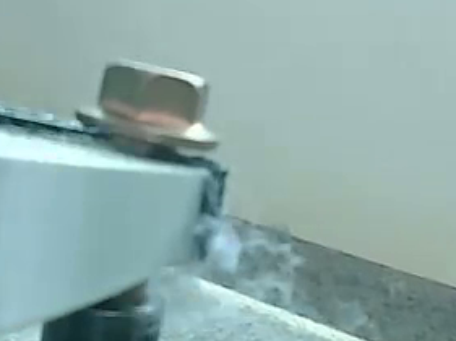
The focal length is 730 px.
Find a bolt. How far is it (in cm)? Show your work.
Position in the image: (150, 103)
Opposite edges: (144, 142), (159, 67)
Size in the image = sqrt((159 - 144)^2 + (142 - 67)^2) = 76 px
True size ≈ 1.1 cm
Depth = focal length * true size / size in the image = 730 * 1.1 / 76 = 10.6 cm
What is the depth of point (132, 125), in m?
0.103
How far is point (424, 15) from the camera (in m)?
0.425
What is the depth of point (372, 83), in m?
0.454
